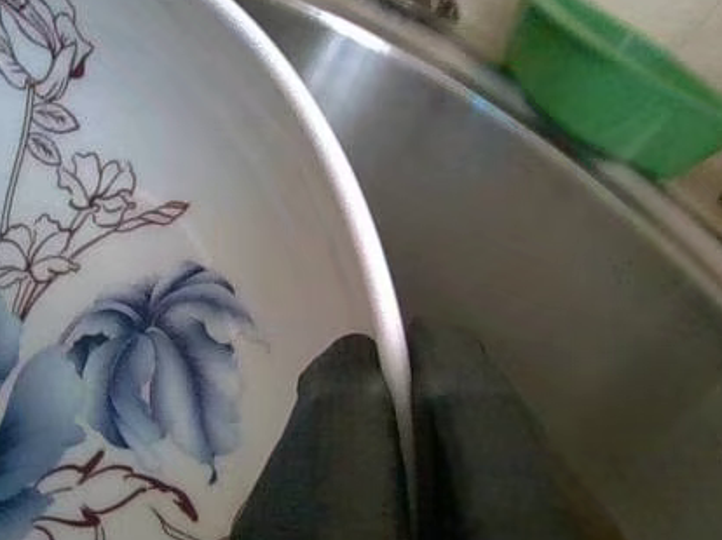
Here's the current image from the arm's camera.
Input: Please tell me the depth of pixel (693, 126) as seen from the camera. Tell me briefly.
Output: The depth of pixel (693, 126) is 35.9 centimeters.
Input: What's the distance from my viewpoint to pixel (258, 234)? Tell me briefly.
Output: The distance between the lens and pixel (258, 234) is 11.5 centimeters.
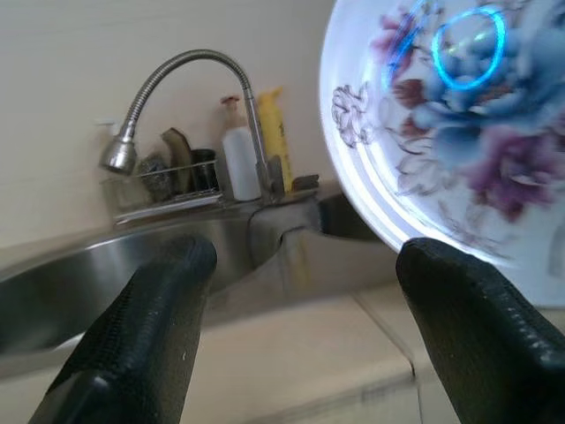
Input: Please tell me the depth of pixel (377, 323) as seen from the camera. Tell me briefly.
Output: The depth of pixel (377, 323) is 18.9 centimeters.
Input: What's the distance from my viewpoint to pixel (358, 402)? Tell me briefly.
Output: The distance between the lens and pixel (358, 402) is 16.1 centimeters.
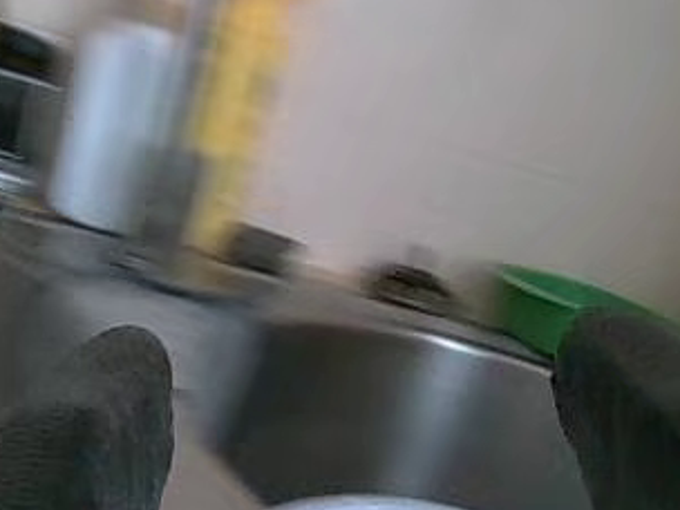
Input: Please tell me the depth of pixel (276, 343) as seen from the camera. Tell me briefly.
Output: The depth of pixel (276, 343) is 56.2 centimeters.
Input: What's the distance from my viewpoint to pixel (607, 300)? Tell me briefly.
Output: The distance between the lens and pixel (607, 300) is 79.5 centimeters.
